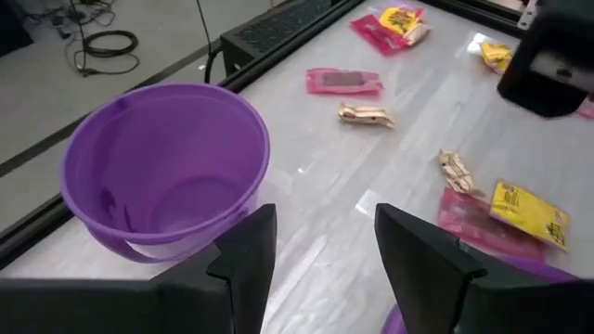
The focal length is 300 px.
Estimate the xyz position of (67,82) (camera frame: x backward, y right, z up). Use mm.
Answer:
(-1617, -1261, 479)

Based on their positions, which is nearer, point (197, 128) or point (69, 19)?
point (197, 128)

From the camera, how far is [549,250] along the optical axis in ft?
1.038

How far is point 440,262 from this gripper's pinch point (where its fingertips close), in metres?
0.049

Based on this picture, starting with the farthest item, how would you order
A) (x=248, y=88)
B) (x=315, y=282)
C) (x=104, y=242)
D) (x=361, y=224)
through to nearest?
1. (x=248, y=88)
2. (x=361, y=224)
3. (x=315, y=282)
4. (x=104, y=242)

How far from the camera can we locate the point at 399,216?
0.091 metres

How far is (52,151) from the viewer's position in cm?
134.8

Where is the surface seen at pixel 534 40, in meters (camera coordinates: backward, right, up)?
(-0.142, 0.112, 0.062)

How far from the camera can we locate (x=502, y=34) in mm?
575

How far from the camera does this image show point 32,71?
1.639m

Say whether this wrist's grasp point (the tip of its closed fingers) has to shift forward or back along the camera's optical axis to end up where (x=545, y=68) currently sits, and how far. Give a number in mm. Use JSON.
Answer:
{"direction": "forward", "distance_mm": 40}

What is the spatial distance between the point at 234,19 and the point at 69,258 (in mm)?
2184

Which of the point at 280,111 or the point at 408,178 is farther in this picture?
the point at 280,111

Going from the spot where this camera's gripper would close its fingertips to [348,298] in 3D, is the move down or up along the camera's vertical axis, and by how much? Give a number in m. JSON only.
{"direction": "down", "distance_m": 0.099}

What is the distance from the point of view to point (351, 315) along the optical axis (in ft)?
0.880

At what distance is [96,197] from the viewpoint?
0.752 ft

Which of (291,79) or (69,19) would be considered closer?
(291,79)

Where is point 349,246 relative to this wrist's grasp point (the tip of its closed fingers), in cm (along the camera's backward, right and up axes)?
(-19.7, 4.1, -5.9)

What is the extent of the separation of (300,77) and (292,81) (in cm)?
1.4

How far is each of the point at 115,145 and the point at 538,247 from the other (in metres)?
0.428

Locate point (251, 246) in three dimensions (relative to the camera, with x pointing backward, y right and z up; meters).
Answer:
(-0.074, -0.012, -0.019)

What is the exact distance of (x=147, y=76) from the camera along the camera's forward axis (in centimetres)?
169.4

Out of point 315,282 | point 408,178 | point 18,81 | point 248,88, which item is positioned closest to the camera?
point 315,282

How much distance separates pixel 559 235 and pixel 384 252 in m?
0.336

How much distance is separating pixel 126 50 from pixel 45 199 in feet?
3.368

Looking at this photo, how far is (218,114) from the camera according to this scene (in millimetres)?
272

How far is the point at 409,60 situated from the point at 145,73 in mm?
1646
